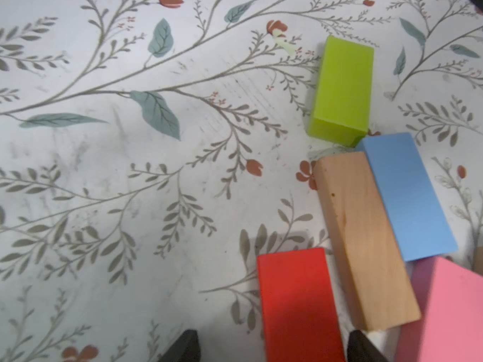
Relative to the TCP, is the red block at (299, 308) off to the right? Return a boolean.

true

